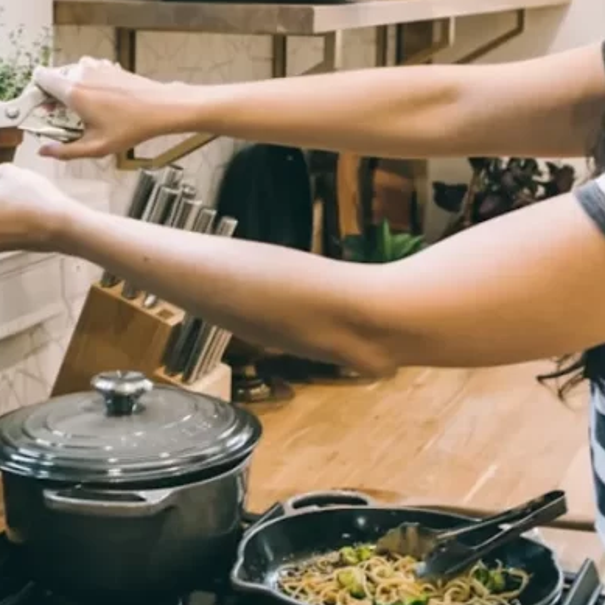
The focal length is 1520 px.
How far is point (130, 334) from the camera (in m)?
1.675
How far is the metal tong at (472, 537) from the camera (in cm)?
133.8
